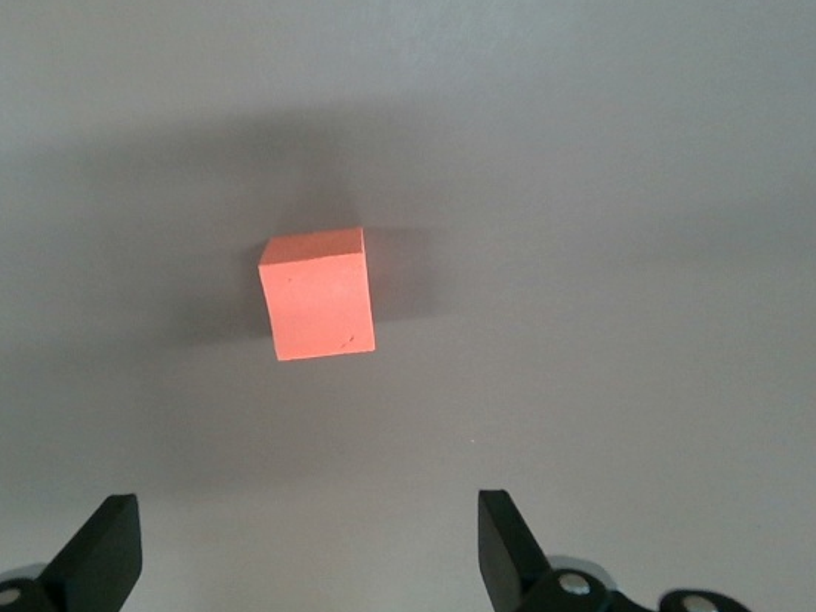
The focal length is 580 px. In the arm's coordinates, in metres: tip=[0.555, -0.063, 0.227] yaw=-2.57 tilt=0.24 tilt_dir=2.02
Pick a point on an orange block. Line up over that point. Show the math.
Orange block: pixel (316, 295)
Spot straight below the gripper: (333, 291)
Offset right in the image ≈ -0.010 m
Offset up in the image ≈ -0.003 m
Image right, in the arm's axes = (cos(yaw), sin(yaw)) = (cos(-2.57), sin(-2.57)) = (-0.841, -0.541)
Image up, in the arm's axes = (-sin(yaw), cos(yaw)) = (0.541, -0.841)
Move = offset right × image right + offset up × image up = -0.010 × (-0.841, -0.541) + (-0.003) × (0.541, -0.841) = (0.007, 0.008) m
Target = tip + move = (0.555, -0.063) + (0.007, 0.008) = (0.562, -0.055) m
Distance to move = √(0.007² + 0.008²) = 0.011 m
Lined up already (within 0.02 m)? 0.011 < 0.02, so yes
